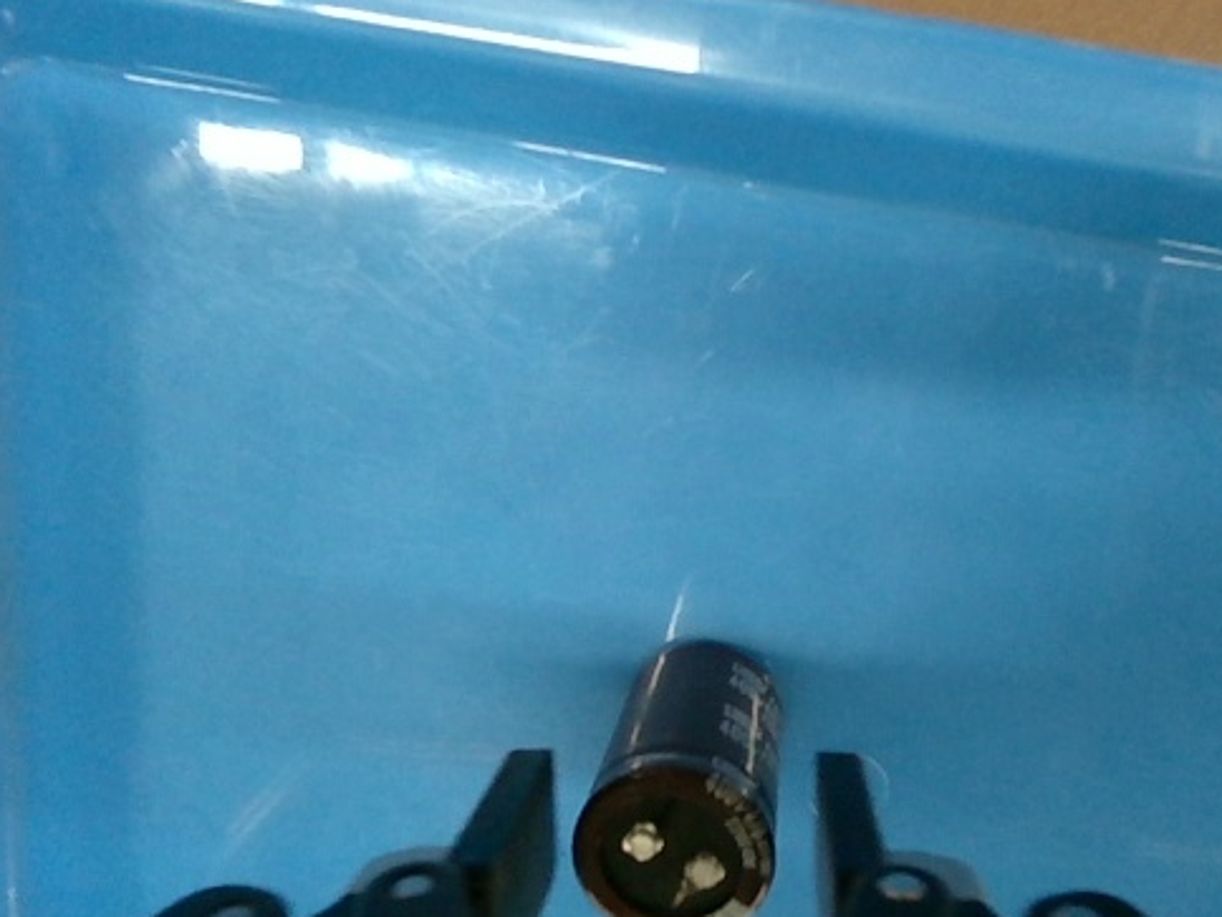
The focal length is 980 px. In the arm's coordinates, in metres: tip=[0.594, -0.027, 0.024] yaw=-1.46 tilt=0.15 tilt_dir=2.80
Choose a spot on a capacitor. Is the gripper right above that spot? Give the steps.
Capacitor: pixel (682, 797)
Going straight down, the gripper lands at: (681, 843)
Error right in the image ≈ 0.003 m
Error up in the image ≈ 0.022 m
Image right, in the arm's axes = (cos(yaw), sin(yaw)) = (cos(-1.46), sin(-1.46)) = (0.111, -0.994)
Image up, in the arm's axes = (-sin(yaw), cos(yaw)) = (0.994, 0.111)
Move = error right * image right + error up * image up = 0.003 * (0.111, -0.994) + 0.022 * (0.994, 0.111) = (0.022, -0.001) m
Target = tip + move = (0.594, -0.027) + (0.022, -0.001) = (0.616, -0.028) m
Length of the move = sqrt(0.022^2 + (-0.001)^2) = 0.022 m
Lined up (within 0.02 m)? 0.022 >= 0.02, so no
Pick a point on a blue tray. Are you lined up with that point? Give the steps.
Blue tray: pixel (990, 135)
Going straight down, the gripper lands at: (681, 843)
Error right in the image ≈ 0.048 m
Error up in the image ≈ 0.111 m
Image right, in the arm's axes = (cos(yaw), sin(yaw)) = (cos(-1.46), sin(-1.46)) = (0.111, -0.994)
Image up, in the arm's axes = (-sin(yaw), cos(yaw)) = (0.994, 0.111)
Move = error right * image right + error up * image up = 0.048 * (0.111, -0.994) + 0.111 * (0.994, 0.111) = (0.116, -0.035) m
Target = tip + move = (0.594, -0.027) + (0.116, -0.035) = (0.710, -0.062) m
Length of the move = sqrt(0.116^2 + (-0.035)^2) = 0.121 m
Lined up (within 0.02 m)? 0.121 >= 0.02, so no
